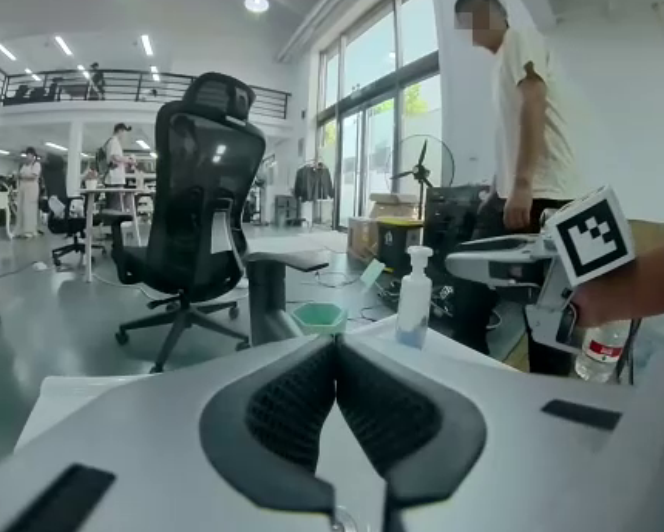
Give a pixel on the green cup, and its distance along the optical axis in metres.
(321, 316), 0.330 m
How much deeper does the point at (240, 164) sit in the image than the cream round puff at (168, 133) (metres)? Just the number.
no cream round puff visible
